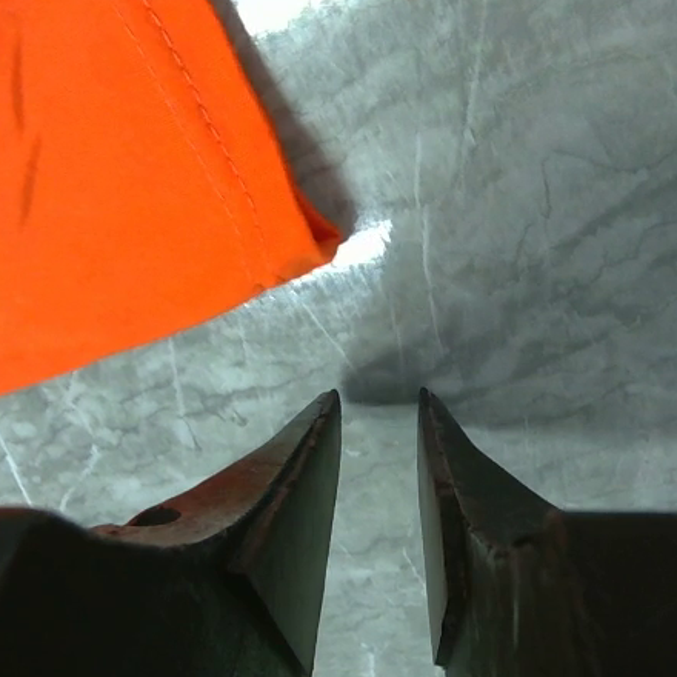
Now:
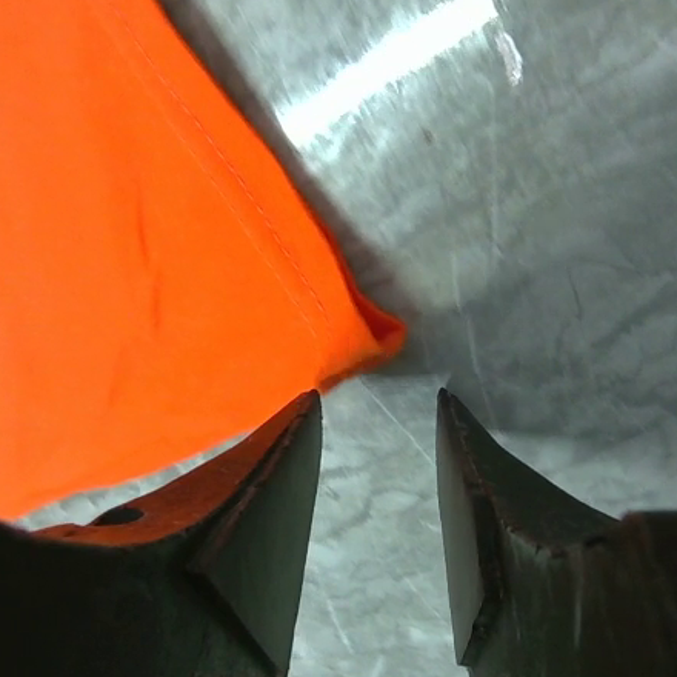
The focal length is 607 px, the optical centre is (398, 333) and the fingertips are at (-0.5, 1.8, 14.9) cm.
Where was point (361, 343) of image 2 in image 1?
[297, 246]
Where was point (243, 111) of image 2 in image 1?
out of view
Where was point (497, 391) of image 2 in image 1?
[445, 299]
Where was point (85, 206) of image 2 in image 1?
out of view
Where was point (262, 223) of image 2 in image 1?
[189, 94]
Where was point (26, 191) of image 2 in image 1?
out of view
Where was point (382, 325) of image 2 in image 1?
[325, 225]
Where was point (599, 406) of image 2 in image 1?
[550, 315]
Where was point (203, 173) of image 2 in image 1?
[115, 13]
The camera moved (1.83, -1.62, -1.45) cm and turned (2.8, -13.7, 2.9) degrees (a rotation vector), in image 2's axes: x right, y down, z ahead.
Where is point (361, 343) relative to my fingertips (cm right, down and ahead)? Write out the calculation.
Same point in image 1: (297, 246)
Lens distortion: small
Corrected for the turn = (297, 246) rotated by (-2.8, 13.7, -2.9) degrees = (440, 279)
Disparity in x = 440 - 361 = 79 px
Pixels from centre = 440 - 398 = 42 px
Depth = (focal length * move right - pixels from centre * move ahead) / disparity = (607 * 1.83 - 42 * (-1.45)) / 79 = (1110.81 - (-60.9)) / 79 = 1171.71 / 79 = 14.8 cm
Right of the camera = (x - centre x) * depth / focal length = (361 - 398) * 14.8 / 607 = -0.9 cm
Down from the camera = (y - centre y) * depth / focal length = (343 - 333) * 14.8 / 607 = 0.2 cm
Offset = (right, down, depth) - fingertips = (-0.9, 0.2, 14.8) - (-0.5, 1.8, 14.9) = (-0.4, -1.6, -0.1) cm
Would the fingertips close on that exact spot? maybe
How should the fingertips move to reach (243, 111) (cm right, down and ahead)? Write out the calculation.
Same point in image 1: out of view, so can't triangulate
Depth ≈ 13.2 cm
Right of the camera = (x - centre x) * depth / focal length = (243 - 398) * 13.2 / 607 = -3.4 cm
Down from the camera = (y - centre y) * depth / focal length = (111 - 333) * 13.2 / 607 = -4.8 cm
Offset = (right, down, depth) - fingertips = (-3.4, -4.8, 13.2) - (-0.5, 1.8, 14.9) = (-2.9, -6.6, -1.7) cm
Would the fingertips close on that exact spot? no
